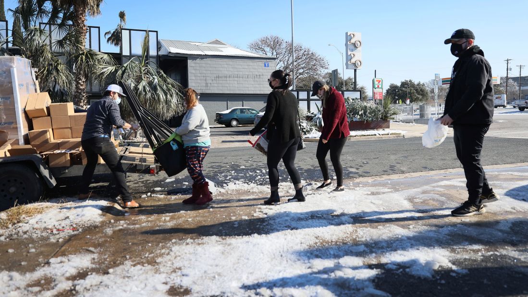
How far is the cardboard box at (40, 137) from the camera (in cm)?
551.6
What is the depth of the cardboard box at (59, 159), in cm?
547.7
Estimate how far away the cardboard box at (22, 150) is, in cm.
524.2
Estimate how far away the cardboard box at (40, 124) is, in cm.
563.7
